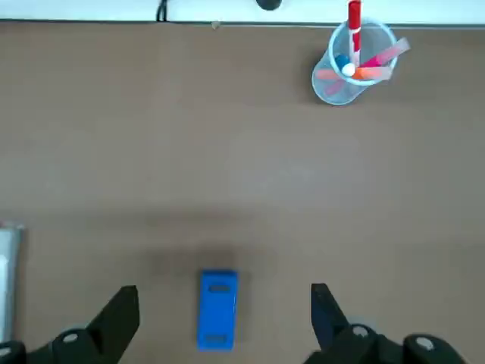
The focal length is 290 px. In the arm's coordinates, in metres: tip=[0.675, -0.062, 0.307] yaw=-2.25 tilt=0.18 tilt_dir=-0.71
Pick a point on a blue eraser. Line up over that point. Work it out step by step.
Blue eraser: pixel (217, 283)
Spot straight below the gripper: (237, 230)
Gap right in the image ≈ -0.029 m
Gap up in the image ≈ -0.074 m
Image right, in the arm's axes = (cos(yaw), sin(yaw)) = (cos(-2.25), sin(-2.25)) = (-0.628, -0.778)
Image up, in the arm's axes = (-sin(yaw), cos(yaw)) = (0.778, -0.628)
Move = gap right · image right + gap up · image up = -0.029 · (-0.628, -0.778) + (-0.074) · (0.778, -0.628) = (-0.039, 0.069) m
Target = tip + move = (0.675, -0.062) + (-0.039, 0.069) = (0.636, 0.007) m
Length of the move = √((-0.039)² + 0.069²) = 0.079 m
Already lined up (within 0.02 m)? 0.079 ≥ 0.02, so no
